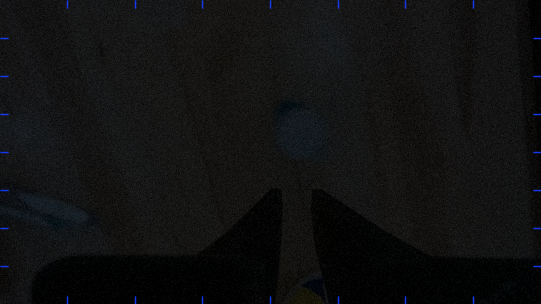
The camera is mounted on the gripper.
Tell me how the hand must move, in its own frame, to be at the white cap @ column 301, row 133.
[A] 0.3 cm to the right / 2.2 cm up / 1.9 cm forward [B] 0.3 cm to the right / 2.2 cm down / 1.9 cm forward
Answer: A
